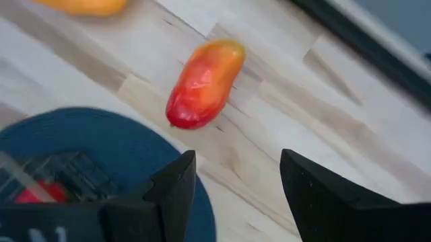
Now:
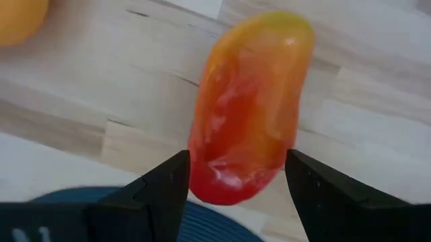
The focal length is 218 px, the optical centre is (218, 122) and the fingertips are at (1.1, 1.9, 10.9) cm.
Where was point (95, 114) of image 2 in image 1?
[125, 67]
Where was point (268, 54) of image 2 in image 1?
[221, 55]
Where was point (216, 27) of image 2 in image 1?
[204, 40]
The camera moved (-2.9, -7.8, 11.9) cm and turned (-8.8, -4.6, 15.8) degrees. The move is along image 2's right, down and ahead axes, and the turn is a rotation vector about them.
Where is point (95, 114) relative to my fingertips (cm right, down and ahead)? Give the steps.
Match in image 1: (125, 67)
Lens distortion: small
With the camera's turn undone = (125, 67) rotated by (8.8, 4.6, -15.8) degrees = (125, 59)
Disparity in y = 59 − 114 = -55 px
Pixels from centre = 59 − 122 = -63 px
Depth = (focal length × move down − pixels from centre × move ahead) / disparity = (218 × (-7.8) − (-63) × 11.9) / (-55) = (-1700.4 − (-749.7)) / (-55) = -950.7 / (-55) = 17.3 cm
Right of the camera = (x − centre x) × depth / focal length = (95 − 218) × 17.3 / 218 = -9.8 cm
Down from the camera = (y − centre y) × depth / focal length = (114 − 122) × 17.3 / 218 = -0.6 cm
From the fingertips = (right, down, depth) − fingertips = (-9.8, -0.6, 17.3) − (1.1, 1.9, 10.9) = (-10.9, -2.5, 6.4) cm
Between the fingers? no
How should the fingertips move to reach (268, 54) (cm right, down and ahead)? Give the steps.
Match in image 1: (221, 55)
Lens distortion: small
With the camera's turn undone = (221, 55) rotated by (8.8, 4.6, -15.8) degrees = (215, 16)
Disparity in x = 215 − 268 = -53 px
Pixels from centre = 215 − 218 = -3 px
Depth = (focal length × move right − pixels from centre × move ahead) / disparity = (218 × (-2.9) − (-3) × 11.9) / (-53) = (-632.2 − (-35.7)) / (-53) = -596.5 / (-53) = 11.3 cm
Right of the camera = (x − centre x) × depth / focal length = (268 − 218) × 11.3 / 218 = 2.6 cm
Down from the camera = (y − centre y) × depth / focal length = (54 − 122) × 11.3 / 218 = -3.5 cm
From the fingertips = (right, down, depth) − fingertips = (2.6, -3.5, 11.3) − (1.1, 1.9, 10.9) = (1.5, -5.4, 0.4) cm
Between the fingers? no
